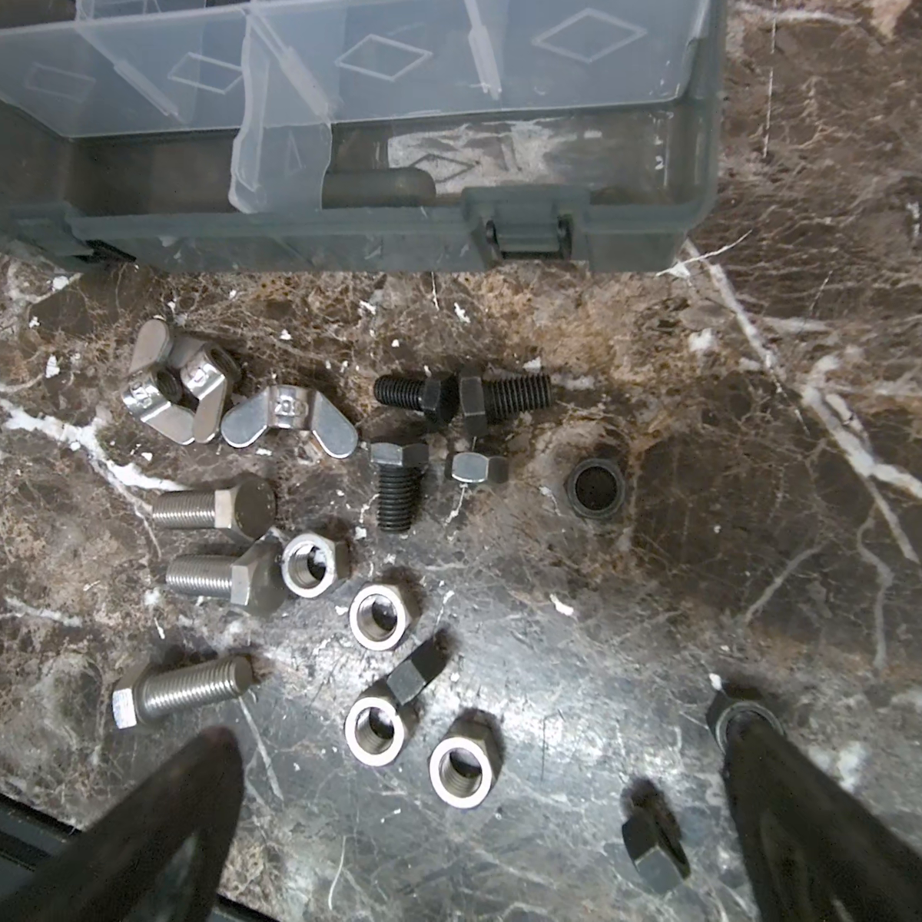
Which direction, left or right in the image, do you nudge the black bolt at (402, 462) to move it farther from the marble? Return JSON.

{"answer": "left"}

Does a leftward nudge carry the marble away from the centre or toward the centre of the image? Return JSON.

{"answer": "toward the centre"}

